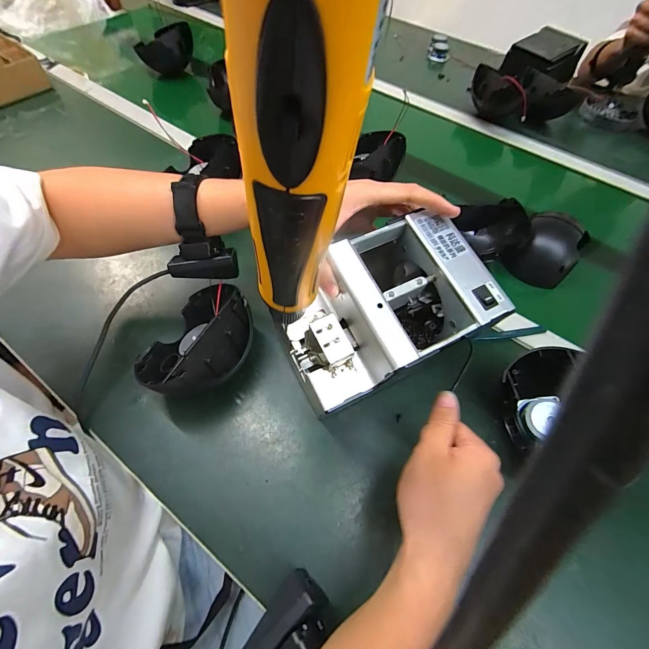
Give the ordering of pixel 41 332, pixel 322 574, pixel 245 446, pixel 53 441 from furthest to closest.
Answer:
1. pixel 41 332
2. pixel 245 446
3. pixel 322 574
4. pixel 53 441

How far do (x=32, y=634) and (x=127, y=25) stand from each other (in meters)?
1.403

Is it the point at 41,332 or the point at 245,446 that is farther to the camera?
the point at 41,332

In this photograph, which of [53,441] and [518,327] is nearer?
[53,441]

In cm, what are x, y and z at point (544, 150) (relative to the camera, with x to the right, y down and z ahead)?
(44.8, -35.4, 66.9)

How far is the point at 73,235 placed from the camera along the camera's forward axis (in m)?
0.323

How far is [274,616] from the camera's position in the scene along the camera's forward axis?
238 mm

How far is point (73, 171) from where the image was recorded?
12.29 inches

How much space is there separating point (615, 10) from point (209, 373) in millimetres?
2487

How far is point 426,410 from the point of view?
36.7 centimetres

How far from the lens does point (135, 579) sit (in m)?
0.291

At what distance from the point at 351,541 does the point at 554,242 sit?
47.1 cm

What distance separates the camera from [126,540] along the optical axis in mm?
292

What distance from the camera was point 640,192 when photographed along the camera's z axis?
2.006 ft

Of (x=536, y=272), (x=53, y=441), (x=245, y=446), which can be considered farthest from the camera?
(x=536, y=272)

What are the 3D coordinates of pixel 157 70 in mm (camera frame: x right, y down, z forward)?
(-371, -563, 727)

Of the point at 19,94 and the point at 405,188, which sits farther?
the point at 19,94

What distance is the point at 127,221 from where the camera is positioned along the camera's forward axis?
32.0 centimetres

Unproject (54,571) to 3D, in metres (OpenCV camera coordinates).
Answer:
(-0.168, 0.153, 0.204)

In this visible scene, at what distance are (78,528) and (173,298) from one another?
0.281 meters

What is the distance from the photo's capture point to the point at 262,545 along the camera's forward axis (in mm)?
302

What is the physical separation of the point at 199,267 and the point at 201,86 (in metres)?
0.651

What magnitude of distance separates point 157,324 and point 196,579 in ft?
1.035
